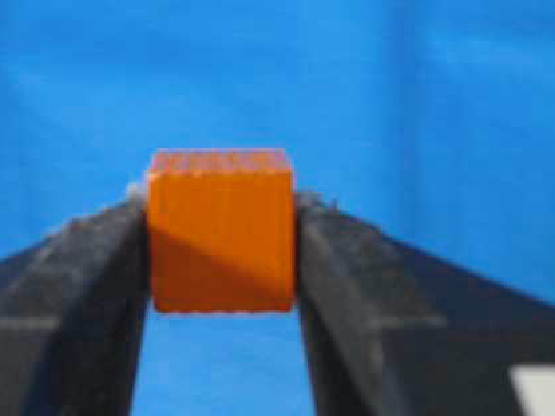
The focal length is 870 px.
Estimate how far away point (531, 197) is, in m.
0.359
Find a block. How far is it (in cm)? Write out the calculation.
Location: (222, 206)
Edge pixels: (221, 151), (221, 310)
Apparent size = 310 − 151 = 159 px
Actual size ≈ 2.8 cm
Distance from the camera = focal length × actual size / apparent size = 870 × 2.8 / 159 = 15.3 cm
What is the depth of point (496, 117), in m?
0.354
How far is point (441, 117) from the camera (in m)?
0.357
